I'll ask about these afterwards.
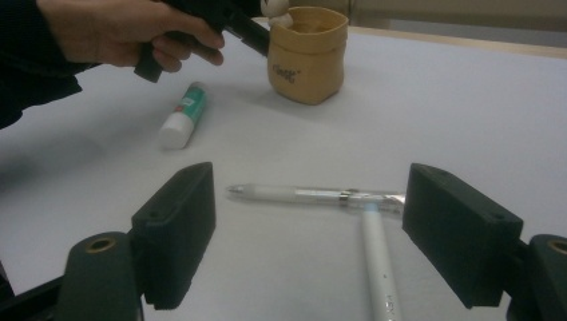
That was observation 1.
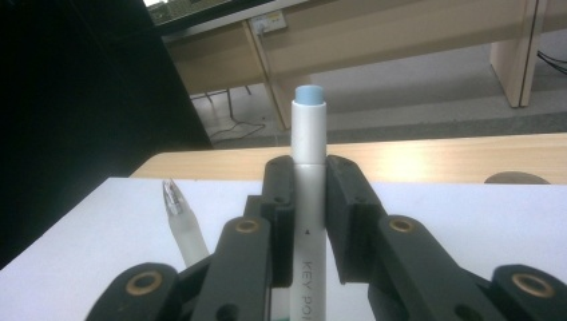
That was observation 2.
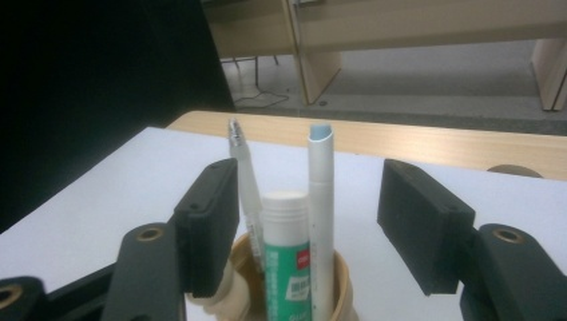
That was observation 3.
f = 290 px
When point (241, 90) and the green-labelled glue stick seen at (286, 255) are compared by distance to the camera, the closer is the green-labelled glue stick seen at (286, 255).
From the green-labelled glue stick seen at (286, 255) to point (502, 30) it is 159.5 centimetres.
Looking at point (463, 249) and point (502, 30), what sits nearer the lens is point (463, 249).
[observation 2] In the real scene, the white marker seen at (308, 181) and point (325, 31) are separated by 147.7 centimetres, point to point.
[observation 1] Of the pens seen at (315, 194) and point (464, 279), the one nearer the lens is point (464, 279).
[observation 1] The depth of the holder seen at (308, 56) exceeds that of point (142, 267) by 21.5 centimetres.
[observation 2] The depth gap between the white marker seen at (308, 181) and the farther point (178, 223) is 3.3 centimetres.
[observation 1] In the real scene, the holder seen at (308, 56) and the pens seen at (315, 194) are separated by 14.2 centimetres, point to point.
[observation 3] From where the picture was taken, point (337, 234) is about 26.2 centimetres away.
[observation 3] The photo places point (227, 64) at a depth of 281.0 centimetres.
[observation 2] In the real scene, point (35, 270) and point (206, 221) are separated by 21.5 centimetres, point to point.
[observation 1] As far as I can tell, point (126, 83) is 41.8 centimetres from the camera.
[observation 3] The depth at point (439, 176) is 28.8 centimetres.
